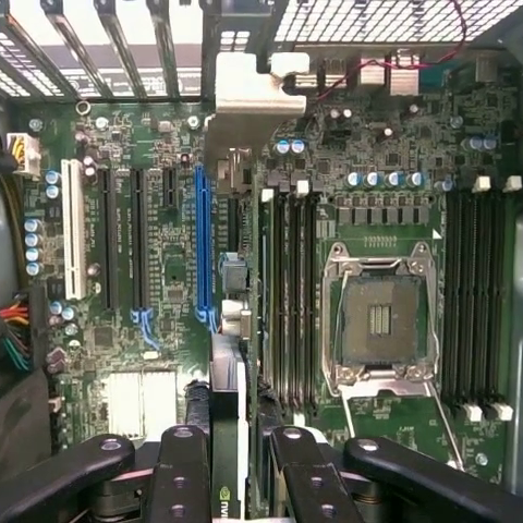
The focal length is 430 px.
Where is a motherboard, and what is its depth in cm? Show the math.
Position in the image: (362, 240)
Edge pixels: (47, 289), (509, 276)
Size in the image = √((509 - 47)² + (289 - 276)²) = 462 px
Actual size ≈ 30.4 cm
Depth = focal length × actual size / size in the image = 430 × 30.4 / 462 = 28.3 cm
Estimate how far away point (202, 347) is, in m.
0.282
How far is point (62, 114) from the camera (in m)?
0.270
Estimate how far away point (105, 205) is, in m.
0.269
